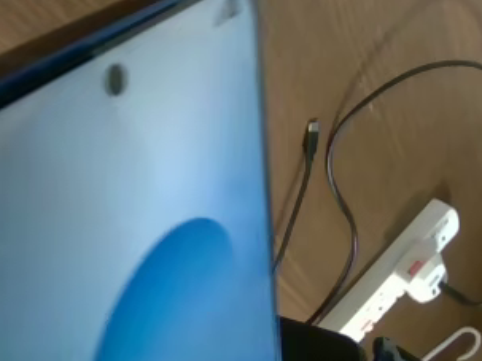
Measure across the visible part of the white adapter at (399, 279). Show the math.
Actual span ≈ 6.5 cm
Endpoints: (377, 259), (423, 301)
Span in the image = sqrt((423 - 377)^2 + (301 - 259)^2) = 62 px
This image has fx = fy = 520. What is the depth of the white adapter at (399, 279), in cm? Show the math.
Distance = focal length * actual span / span in the image = 520 * 6.5 / 62 = 54.5 cm
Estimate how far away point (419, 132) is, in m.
0.509
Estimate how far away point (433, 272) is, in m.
0.530
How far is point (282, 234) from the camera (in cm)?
46.2
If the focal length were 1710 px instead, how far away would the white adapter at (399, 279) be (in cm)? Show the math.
Distance = focal length * actual span / span in the image = 1710 * 6.5 / 62 = 179.3 cm
